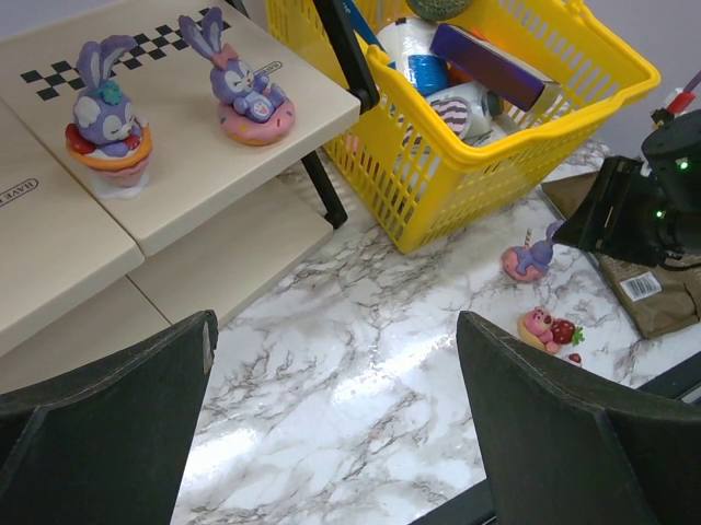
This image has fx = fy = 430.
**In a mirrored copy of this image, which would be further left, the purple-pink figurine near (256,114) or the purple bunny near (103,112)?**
the purple-pink figurine

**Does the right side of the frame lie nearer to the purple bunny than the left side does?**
no

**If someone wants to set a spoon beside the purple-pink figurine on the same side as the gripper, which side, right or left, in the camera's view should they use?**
right

